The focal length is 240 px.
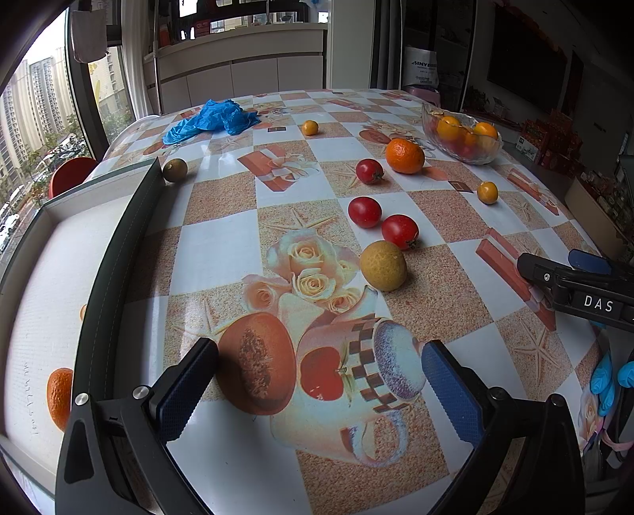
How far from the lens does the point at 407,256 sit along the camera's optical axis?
0.502ft

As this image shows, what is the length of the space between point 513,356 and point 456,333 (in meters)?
0.045

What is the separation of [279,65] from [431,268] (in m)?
1.603

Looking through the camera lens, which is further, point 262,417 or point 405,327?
point 405,327

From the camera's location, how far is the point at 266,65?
3.507 feet

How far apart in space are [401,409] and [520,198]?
0.288m

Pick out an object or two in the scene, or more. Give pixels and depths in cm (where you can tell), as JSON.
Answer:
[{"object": "yellow-green round fruit", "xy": [382, 265], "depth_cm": 12.2}, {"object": "blue plastic bag", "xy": [214, 119], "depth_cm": 28.3}, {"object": "orange", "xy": [404, 156], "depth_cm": 19.8}, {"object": "white box", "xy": [51, 277]}, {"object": "brownish fruit", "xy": [174, 170], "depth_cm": 19.9}]

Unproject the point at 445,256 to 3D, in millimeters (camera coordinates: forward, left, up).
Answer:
(152, -87, 10)

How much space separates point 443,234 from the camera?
6.55 inches

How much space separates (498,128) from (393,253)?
3016 millimetres

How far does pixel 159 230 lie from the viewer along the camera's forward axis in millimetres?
167

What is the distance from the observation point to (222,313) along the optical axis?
12.5 cm

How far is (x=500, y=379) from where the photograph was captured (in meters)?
0.098

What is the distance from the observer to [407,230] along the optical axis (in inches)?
5.58

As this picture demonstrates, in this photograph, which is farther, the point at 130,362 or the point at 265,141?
the point at 265,141

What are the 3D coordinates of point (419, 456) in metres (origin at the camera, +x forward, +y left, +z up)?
(0.079, -0.045, -0.083)

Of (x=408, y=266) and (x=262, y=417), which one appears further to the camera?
(x=408, y=266)

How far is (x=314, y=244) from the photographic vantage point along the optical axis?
0.157 m
